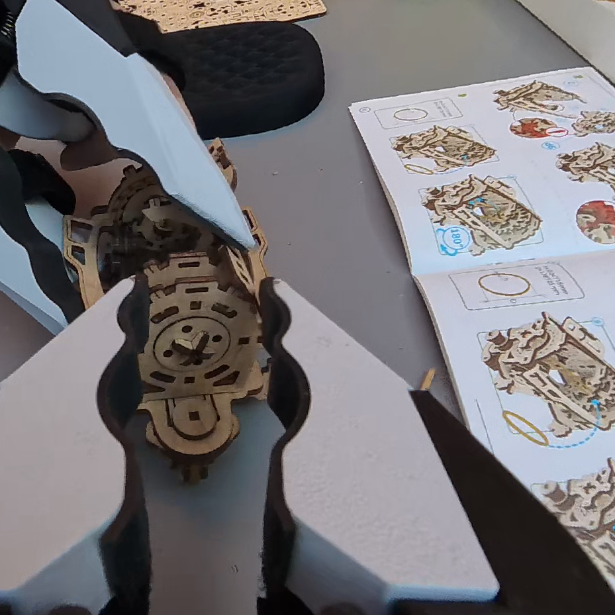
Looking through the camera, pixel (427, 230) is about 261 mm away.
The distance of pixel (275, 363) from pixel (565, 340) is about 153 mm.
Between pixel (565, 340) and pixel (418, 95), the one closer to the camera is pixel (565, 340).
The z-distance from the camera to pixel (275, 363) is 106 mm.
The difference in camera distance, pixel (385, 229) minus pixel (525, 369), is 62 mm.
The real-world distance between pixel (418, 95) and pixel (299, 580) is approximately 334 mm.
